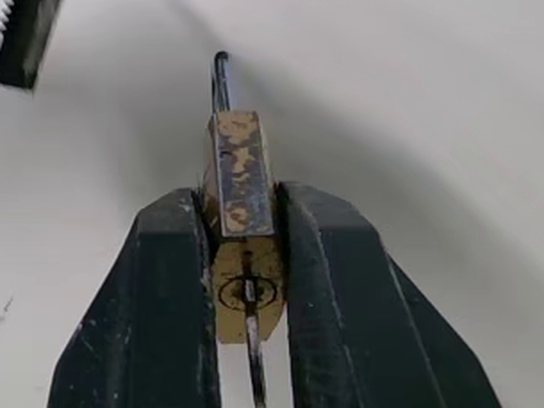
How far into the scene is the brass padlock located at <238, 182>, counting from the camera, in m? 0.096 m
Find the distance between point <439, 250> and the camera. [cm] 20.5 cm
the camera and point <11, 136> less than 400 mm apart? Yes
